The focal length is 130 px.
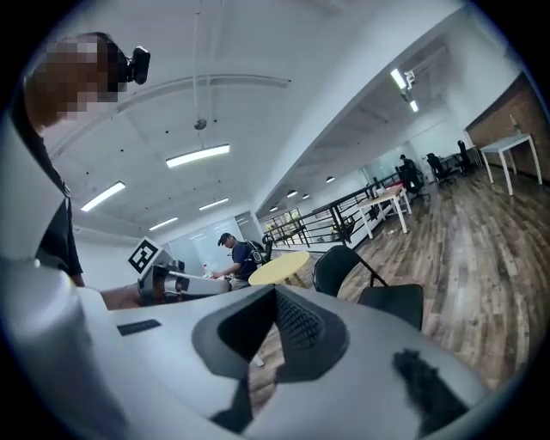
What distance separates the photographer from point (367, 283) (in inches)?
49.04

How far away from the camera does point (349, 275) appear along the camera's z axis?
159.0cm

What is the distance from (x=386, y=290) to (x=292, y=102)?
311.7cm

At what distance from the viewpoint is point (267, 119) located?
109.16 inches

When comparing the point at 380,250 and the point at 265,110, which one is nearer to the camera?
the point at 380,250

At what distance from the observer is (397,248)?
1494mm

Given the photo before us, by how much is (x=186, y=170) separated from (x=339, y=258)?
442.8 centimetres

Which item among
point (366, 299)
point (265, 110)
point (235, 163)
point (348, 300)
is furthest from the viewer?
point (235, 163)

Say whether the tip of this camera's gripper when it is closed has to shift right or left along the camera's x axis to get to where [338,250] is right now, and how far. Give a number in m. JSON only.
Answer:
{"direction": "right", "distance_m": 0.382}

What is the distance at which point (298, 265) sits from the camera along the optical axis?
93.3cm

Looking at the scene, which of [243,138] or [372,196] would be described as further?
[243,138]

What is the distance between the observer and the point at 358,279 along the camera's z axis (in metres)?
1.394

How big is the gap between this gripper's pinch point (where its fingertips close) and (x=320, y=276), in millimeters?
587

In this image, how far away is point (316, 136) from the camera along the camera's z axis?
6.297 ft

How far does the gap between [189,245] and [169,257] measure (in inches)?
245.14

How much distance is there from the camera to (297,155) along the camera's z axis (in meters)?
2.487

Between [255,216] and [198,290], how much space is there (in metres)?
6.034

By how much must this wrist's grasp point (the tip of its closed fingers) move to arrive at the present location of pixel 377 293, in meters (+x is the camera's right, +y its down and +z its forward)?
(0.636, 0.414, 0.525)

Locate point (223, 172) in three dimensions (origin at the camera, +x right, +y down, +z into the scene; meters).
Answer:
(-1.973, -1.729, 4.332)

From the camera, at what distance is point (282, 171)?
320.5cm

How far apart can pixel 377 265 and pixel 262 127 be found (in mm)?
3750

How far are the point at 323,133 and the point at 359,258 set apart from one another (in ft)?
6.682

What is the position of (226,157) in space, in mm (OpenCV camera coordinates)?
(-1584, -1905, 3577)

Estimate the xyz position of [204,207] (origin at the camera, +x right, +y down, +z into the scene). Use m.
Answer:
(-2.881, -0.485, 4.672)

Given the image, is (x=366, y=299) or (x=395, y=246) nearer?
(x=366, y=299)

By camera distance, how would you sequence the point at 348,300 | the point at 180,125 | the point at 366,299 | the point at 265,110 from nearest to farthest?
the point at 366,299, the point at 348,300, the point at 180,125, the point at 265,110

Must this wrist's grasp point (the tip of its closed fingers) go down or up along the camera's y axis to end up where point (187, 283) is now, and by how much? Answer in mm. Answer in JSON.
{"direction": "down", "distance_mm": 45}
